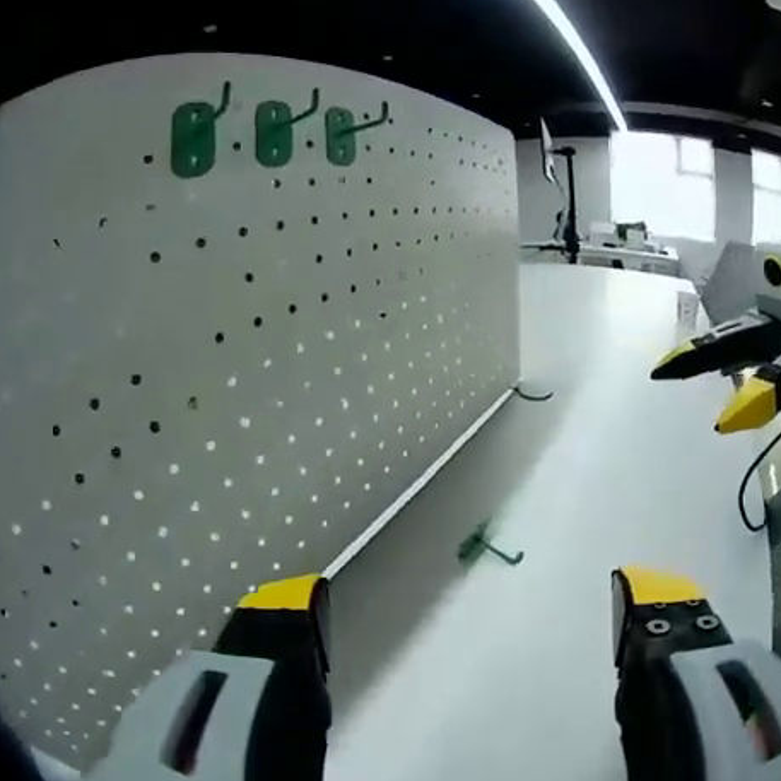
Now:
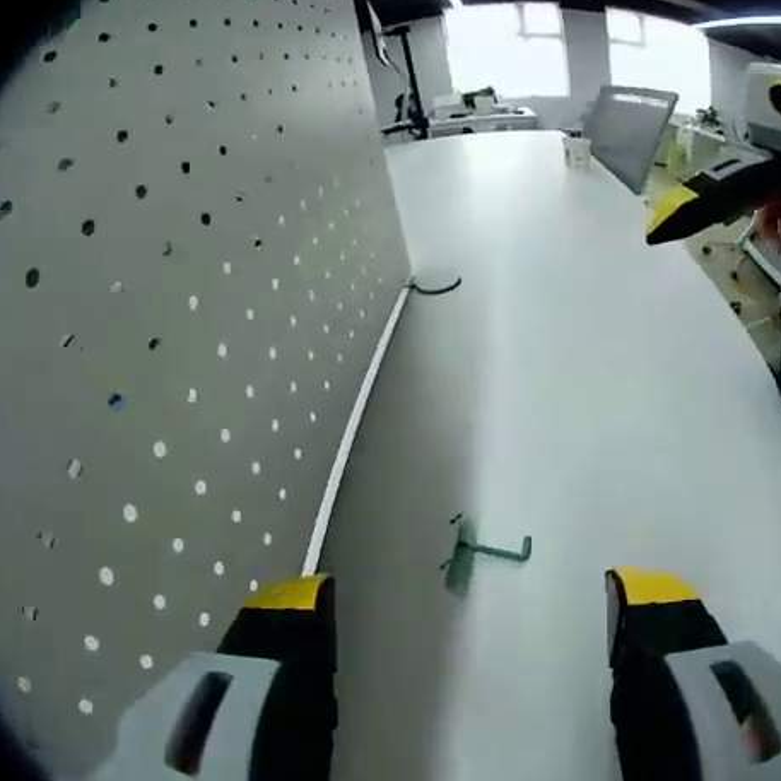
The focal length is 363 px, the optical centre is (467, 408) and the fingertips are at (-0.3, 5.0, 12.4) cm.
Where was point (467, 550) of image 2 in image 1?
[481, 544]
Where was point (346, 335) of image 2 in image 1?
[430, 403]
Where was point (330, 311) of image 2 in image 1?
[424, 382]
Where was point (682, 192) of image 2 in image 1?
[686, 344]
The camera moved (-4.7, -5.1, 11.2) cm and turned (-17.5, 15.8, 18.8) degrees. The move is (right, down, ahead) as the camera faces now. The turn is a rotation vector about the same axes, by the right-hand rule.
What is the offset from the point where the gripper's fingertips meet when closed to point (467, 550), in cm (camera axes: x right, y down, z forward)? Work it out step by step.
In image 1: (481, 544)
Lens distortion: small
Corrected for the turn = (481, 544) rotated by (17.5, -15.8, -18.8) degrees = (407, 435)
Disparity in y = 435 - 550 = -115 px
Pixels from centre = 435 - 408 = 27 px
Depth = (focal length * move down - pixels from centre * move ahead) / disparity = (363 * (-5.1) - 27 * 11.2) / (-115) = (-1851.3 - 302.4) / (-115) = -2153.7 / (-115) = 18.7 cm
Right of the camera: about 0.0 cm
Down from the camera: about 7.7 cm
From the fingertips = (right, down, depth) - fingertips = (0.0, 7.7, 18.7) - (-0.3, 5.0, 12.4) = (0.3, 2.7, 6.3) cm
Is that point where the fingertips would close? no
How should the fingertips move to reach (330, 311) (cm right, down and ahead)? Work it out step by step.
In image 1: (424, 382)
Lens distortion: too large to triangulate
Estimated depth: about 21.8 cm
Right of the camera: about -8.9 cm
Down from the camera: about -6.3 cm
From the fingertips = (right, down, depth) - fingertips = (-8.9, -6.3, 21.8) - (-0.3, 5.0, 12.4) = (-8.6, -11.3, 9.4) cm
Is that point where the fingertips would close? no
